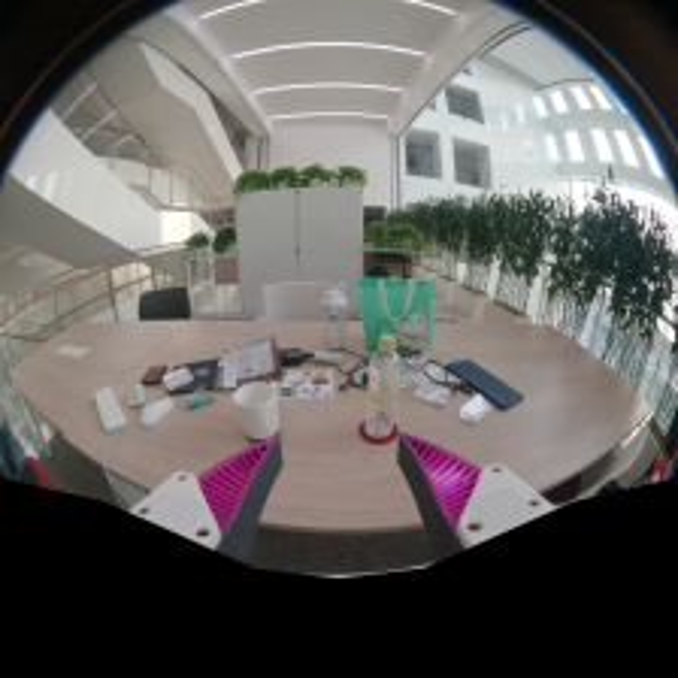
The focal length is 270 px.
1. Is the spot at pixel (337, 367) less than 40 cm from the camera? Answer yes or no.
No.
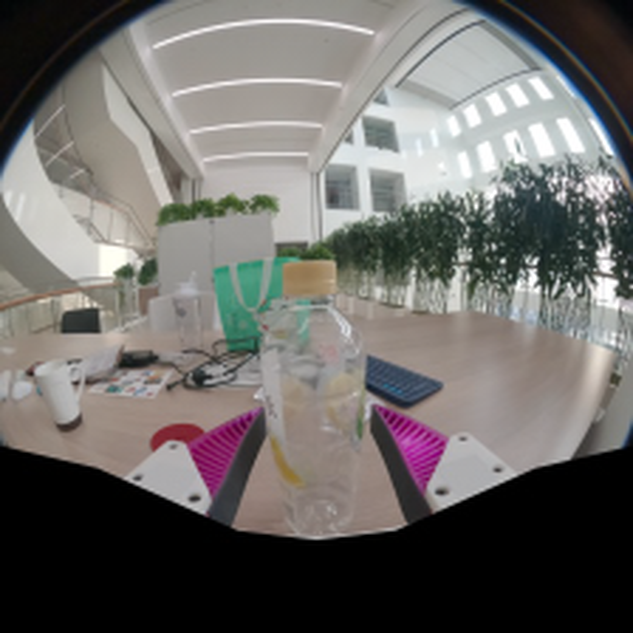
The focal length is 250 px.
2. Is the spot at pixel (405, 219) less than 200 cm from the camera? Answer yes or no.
No.
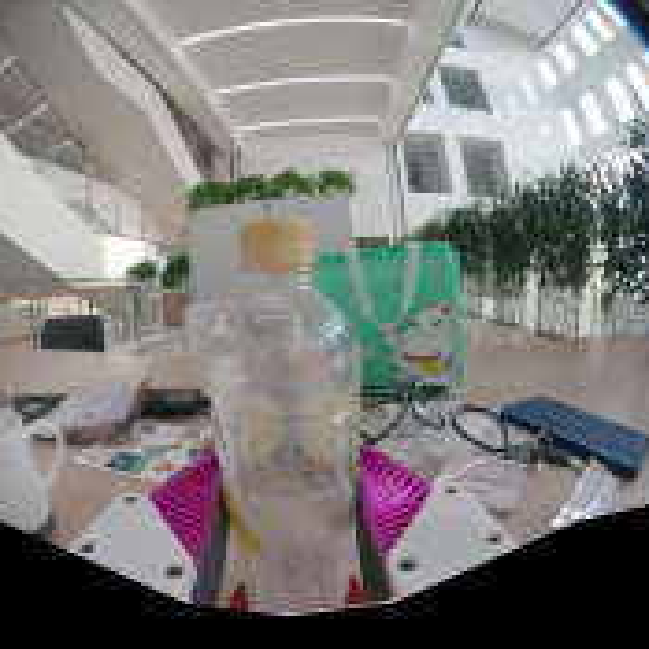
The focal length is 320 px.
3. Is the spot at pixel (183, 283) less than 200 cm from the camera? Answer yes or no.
No.
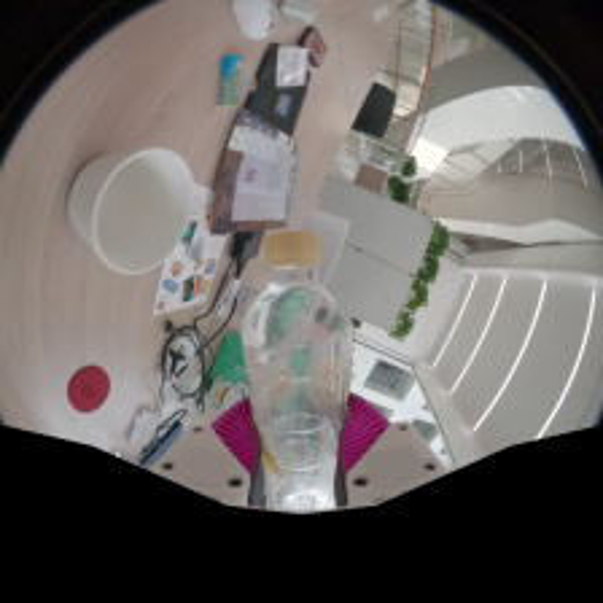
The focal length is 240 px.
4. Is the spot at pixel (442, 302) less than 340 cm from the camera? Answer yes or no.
No.
